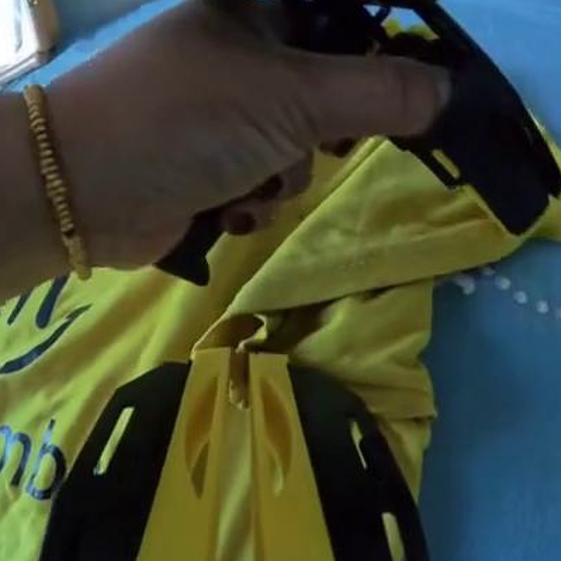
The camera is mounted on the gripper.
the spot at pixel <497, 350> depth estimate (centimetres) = 20
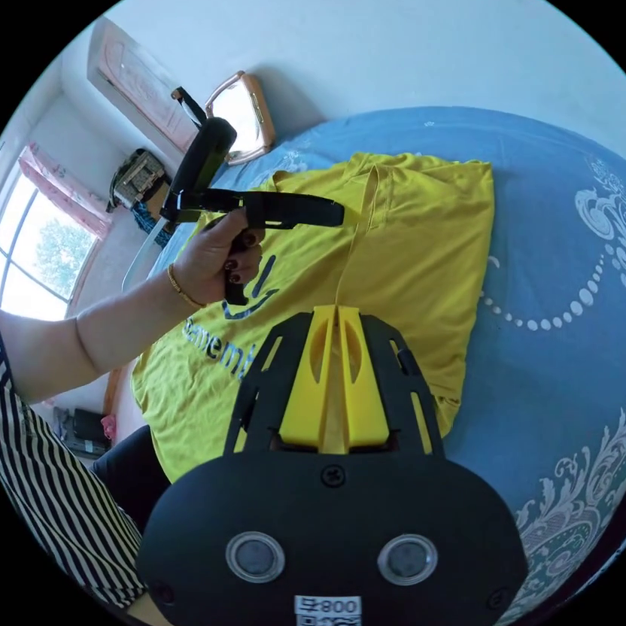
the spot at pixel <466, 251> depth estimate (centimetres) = 20
